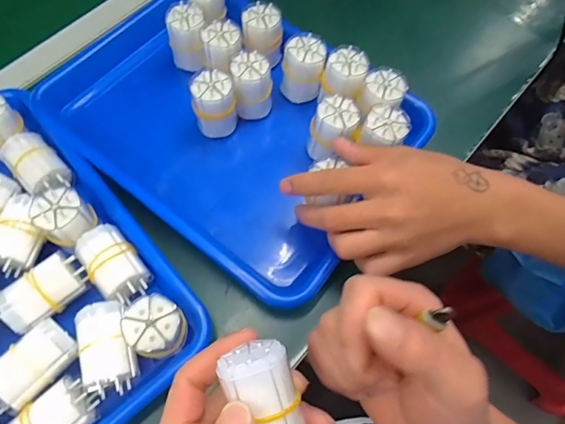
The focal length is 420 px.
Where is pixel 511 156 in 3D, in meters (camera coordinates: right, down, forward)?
(0.364, -0.089, 0.686)

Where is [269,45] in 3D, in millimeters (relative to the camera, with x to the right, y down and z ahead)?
(-14, -166, 421)

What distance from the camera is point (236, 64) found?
382 millimetres

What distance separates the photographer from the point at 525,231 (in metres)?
0.315

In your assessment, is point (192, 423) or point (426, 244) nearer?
point (192, 423)

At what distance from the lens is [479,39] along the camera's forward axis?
0.553 metres

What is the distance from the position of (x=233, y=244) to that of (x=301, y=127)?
0.144 meters

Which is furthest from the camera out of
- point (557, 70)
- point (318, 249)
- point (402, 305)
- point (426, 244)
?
point (557, 70)

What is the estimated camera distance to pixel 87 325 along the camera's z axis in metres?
0.305

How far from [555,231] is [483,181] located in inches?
2.60

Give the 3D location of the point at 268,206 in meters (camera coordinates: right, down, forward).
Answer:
(-0.013, -0.005, 0.394)

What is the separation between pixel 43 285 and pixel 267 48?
29.7 cm

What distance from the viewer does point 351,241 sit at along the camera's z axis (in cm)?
31.8

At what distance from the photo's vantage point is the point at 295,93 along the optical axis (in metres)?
0.434

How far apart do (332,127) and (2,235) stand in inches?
11.11

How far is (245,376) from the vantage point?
213 mm

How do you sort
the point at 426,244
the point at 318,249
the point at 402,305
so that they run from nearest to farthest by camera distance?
the point at 402,305, the point at 426,244, the point at 318,249

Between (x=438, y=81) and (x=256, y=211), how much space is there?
0.381m

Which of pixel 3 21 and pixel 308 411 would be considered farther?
pixel 3 21

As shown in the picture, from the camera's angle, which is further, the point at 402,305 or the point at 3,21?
the point at 3,21

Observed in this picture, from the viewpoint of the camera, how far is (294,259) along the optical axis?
1.205ft

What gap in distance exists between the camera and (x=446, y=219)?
0.306 metres

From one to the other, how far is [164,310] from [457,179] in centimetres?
22.9
